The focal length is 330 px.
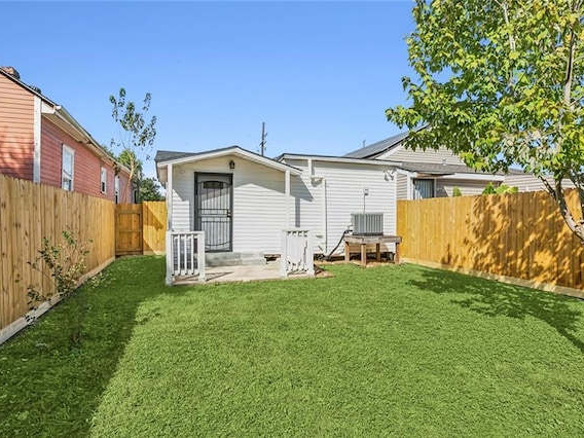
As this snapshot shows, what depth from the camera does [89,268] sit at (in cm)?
743

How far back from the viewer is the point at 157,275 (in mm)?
7772

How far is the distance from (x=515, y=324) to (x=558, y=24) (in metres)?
3.38

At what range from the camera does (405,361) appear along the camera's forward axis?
3.13 m

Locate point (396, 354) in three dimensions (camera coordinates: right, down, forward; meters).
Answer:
(1.04, 1.35, 3.30)

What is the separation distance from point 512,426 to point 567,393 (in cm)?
81

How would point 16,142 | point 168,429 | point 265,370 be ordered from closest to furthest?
point 168,429, point 265,370, point 16,142

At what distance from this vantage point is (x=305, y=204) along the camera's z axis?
10.1m

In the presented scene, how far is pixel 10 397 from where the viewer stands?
8.24 feet

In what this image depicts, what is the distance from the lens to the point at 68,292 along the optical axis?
3700 mm

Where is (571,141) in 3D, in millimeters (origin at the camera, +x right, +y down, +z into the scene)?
(2233, -621, 2612)

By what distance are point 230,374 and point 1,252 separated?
2836mm

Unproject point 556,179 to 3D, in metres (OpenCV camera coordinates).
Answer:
(2.53, -0.38, 3.12)

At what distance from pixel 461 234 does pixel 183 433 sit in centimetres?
787

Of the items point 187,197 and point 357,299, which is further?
point 187,197

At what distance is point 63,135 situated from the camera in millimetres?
9437

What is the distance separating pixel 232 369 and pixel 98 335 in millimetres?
1857

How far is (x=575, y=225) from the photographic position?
3.20 metres

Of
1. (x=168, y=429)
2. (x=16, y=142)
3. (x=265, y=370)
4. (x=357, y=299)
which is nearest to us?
(x=168, y=429)

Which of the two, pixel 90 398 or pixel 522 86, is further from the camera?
pixel 522 86

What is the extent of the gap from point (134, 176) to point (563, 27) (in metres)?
21.8

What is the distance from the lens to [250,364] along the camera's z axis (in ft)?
10.2
